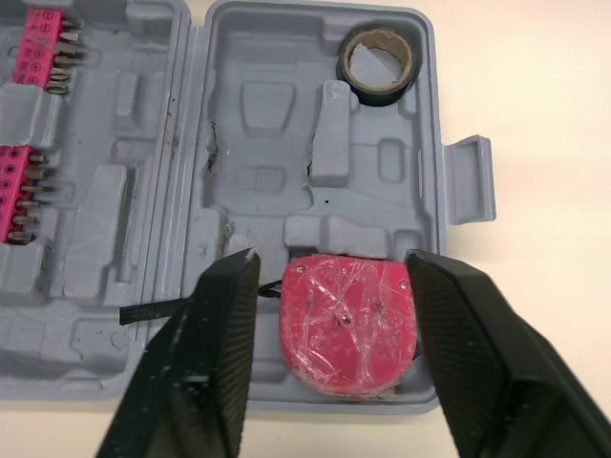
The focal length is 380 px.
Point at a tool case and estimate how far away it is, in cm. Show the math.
Location: (187, 162)
Edge pixels: (31, 199), (494, 199)
Span in the image = 494 - 31 = 463 px
Physical span ~ 21.8 cm
Distance from the camera = focal length * physical span / span in the image = 380 * 21.8 / 463 = 17.9 cm
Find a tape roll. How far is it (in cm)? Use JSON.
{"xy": [374, 37], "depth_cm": 19.8}
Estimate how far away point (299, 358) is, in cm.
15.2
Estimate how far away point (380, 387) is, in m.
0.151
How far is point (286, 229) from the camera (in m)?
0.176
